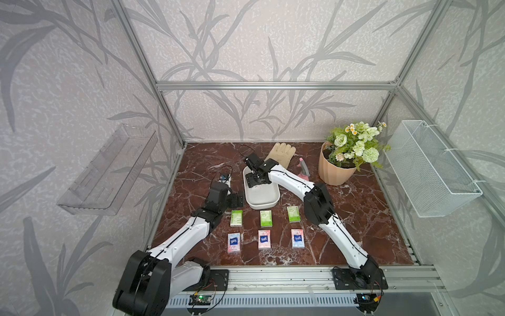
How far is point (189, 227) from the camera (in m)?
0.55
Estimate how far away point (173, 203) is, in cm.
96.1
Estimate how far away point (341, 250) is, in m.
0.67
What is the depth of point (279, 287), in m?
0.74
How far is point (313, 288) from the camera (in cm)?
74.1
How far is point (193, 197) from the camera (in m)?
0.98
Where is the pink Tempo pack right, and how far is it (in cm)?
(264, 235), 83.5 cm
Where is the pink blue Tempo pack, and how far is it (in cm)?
(234, 239), 82.4 cm
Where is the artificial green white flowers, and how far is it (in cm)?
(342, 148), 83.9 cm
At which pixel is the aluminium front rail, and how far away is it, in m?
(268, 280), 0.761 m
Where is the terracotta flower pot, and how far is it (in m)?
(335, 175), 0.924 m
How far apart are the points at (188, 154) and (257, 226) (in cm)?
61.3
